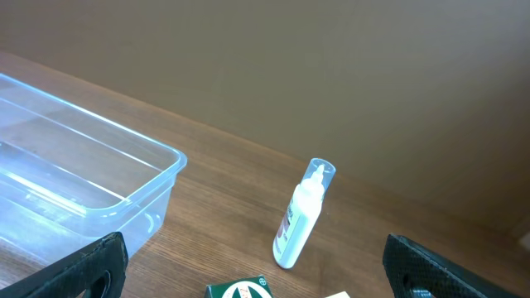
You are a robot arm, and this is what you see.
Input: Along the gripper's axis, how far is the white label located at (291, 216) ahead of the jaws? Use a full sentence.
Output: In the pointing direction, the distance still to close between the jaws and the white label located at (291, 216) is 0.179 m.
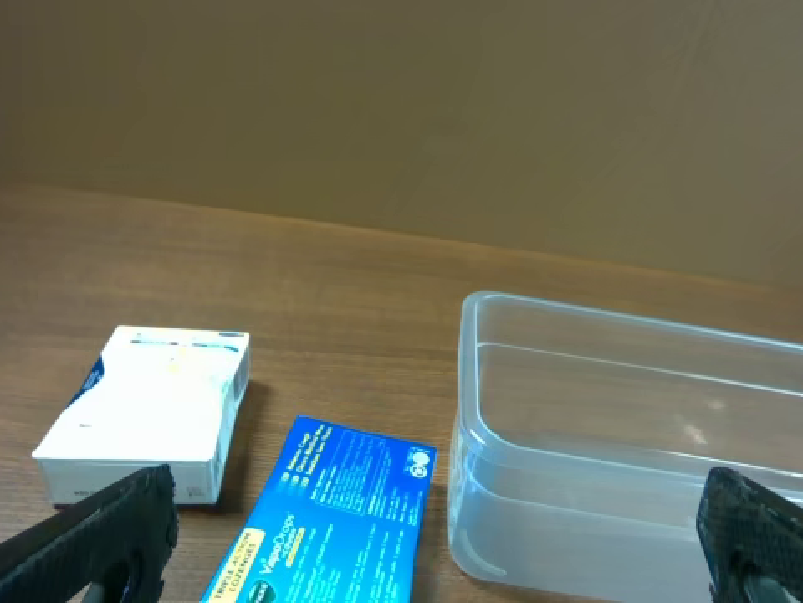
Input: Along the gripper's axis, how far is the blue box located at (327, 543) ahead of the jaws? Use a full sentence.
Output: In the pointing direction, the distance still to close between the jaws and the blue box located at (327, 543) is 0.095 m.
